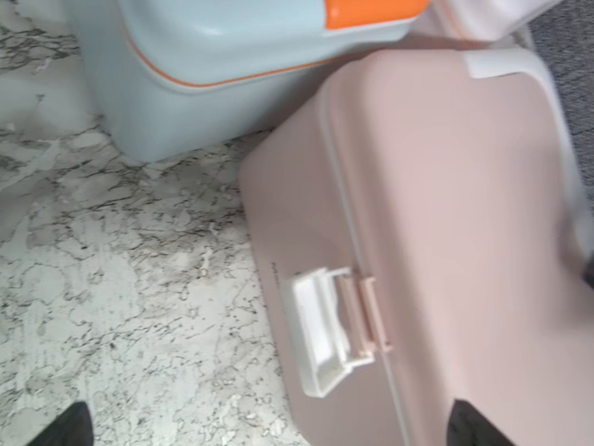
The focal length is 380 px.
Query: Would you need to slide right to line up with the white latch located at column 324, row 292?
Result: yes
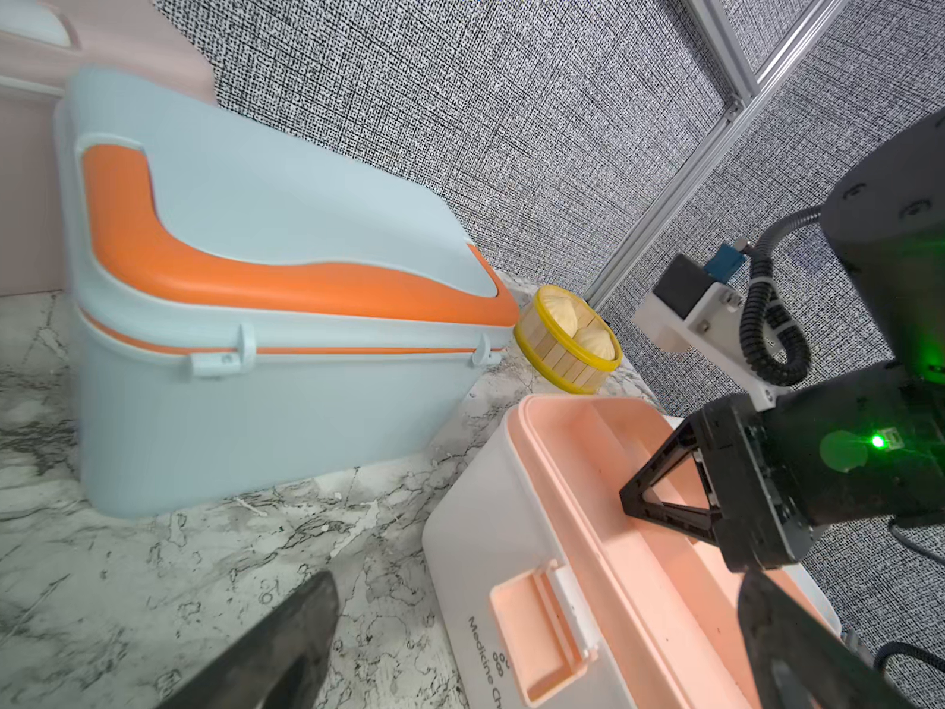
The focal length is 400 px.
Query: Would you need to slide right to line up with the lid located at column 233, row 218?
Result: no
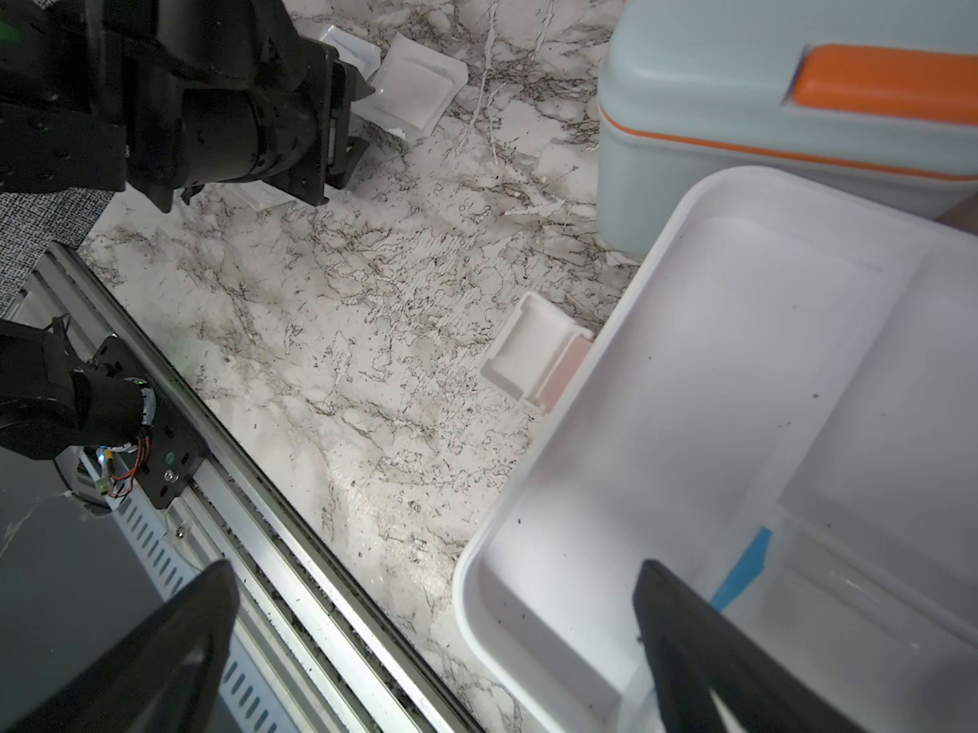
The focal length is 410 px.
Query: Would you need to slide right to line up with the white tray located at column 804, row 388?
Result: yes
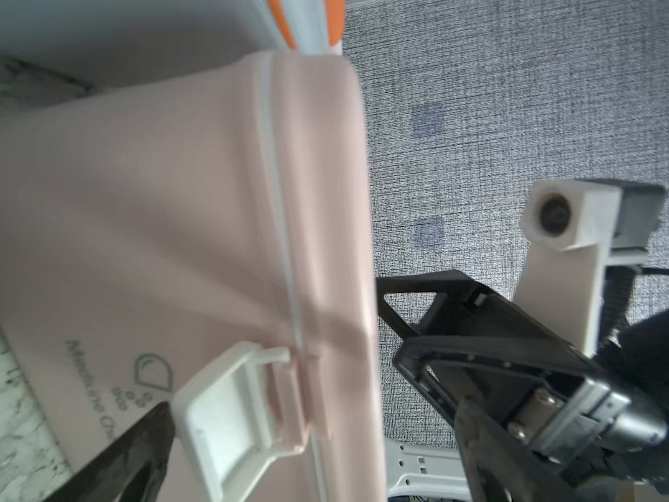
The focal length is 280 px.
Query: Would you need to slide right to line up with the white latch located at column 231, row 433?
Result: no
